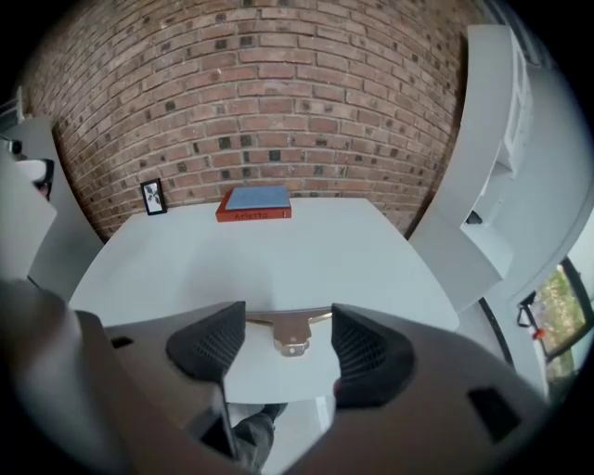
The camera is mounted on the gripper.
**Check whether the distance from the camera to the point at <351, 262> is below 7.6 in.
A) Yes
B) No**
B

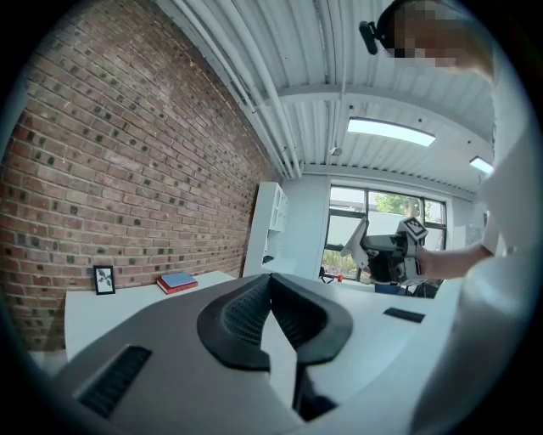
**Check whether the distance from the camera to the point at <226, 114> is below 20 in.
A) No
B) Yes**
A

